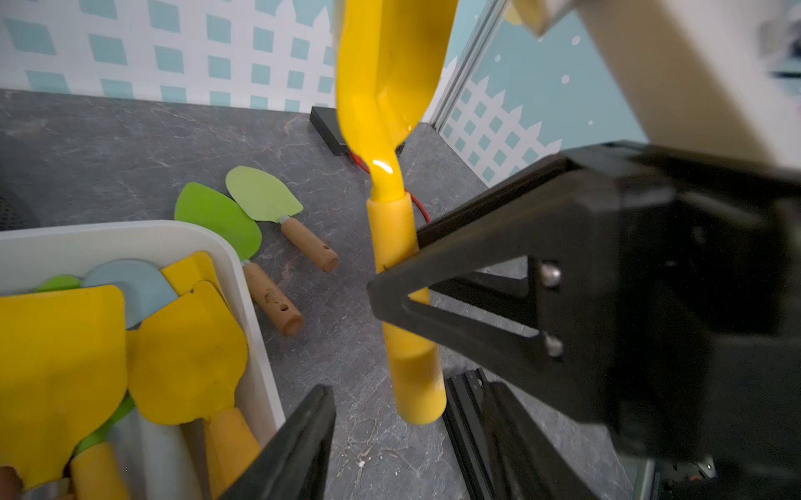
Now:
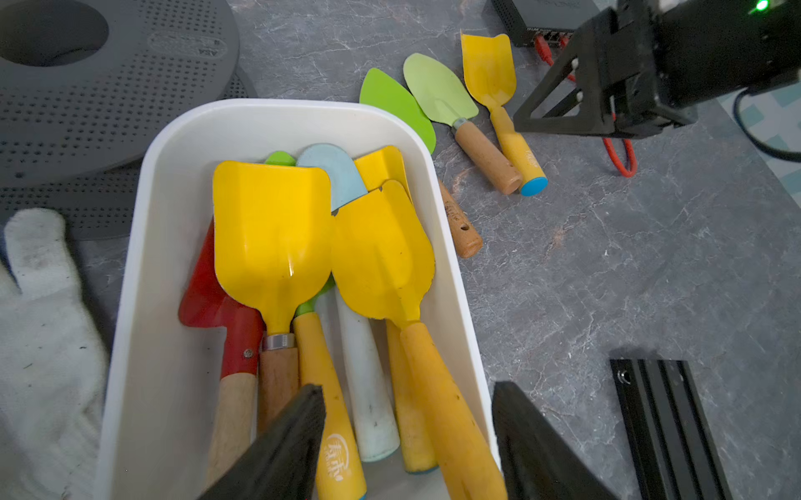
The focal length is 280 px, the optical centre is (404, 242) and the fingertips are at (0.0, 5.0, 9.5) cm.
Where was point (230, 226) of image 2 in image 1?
out of view
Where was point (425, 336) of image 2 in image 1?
[236, 419]
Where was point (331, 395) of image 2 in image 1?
out of view
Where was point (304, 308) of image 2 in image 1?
[90, 441]
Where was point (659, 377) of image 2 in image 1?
[463, 386]
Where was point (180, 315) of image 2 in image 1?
out of view
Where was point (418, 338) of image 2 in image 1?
[225, 423]
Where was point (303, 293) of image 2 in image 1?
[88, 425]
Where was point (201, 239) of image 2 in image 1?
out of view
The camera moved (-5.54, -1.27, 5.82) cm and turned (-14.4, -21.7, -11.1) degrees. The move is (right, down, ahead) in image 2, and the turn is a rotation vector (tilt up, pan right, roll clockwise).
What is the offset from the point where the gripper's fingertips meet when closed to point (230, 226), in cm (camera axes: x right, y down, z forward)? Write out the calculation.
Match in image 1: out of view, so can't triangulate
Depth ≈ 16.5 cm
Right of the camera ≈ -10.3 cm
Down from the camera ≈ -0.8 cm
Offset = (right, down, depth) - fingertips = (-10.3, -0.8, 16.5) - (0.0, 5.0, 9.5) = (-10.3, -5.8, 7.0) cm
Between the fingers? no
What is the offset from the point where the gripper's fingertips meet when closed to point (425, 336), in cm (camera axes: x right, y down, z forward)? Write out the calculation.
Match in image 1: (236, 419)
Lens distortion: small
With the camera's turn undone = (236, 419) rotated by (14.4, 21.7, 11.1) degrees = (350, 298)
Parallax in x = 350 - 425 = -75 px
Pixels from centre = 350 - 404 = -54 px
Depth = (focal length · move right - pixels from centre · move ahead) / parallax = (280 · (-5.54) - (-54) · 5.82) / (-75) = (-1551.2 - (-314.28)) / (-75) = -1236.92 / (-75) = 16.5 cm
Right of the camera ≈ 1.3 cm
Down from the camera ≈ 5.2 cm
Offset = (right, down, depth) - fingertips = (1.3, 5.2, 16.5) - (0.0, 5.0, 9.5) = (1.3, 0.2, 7.0) cm
Between the fingers? no
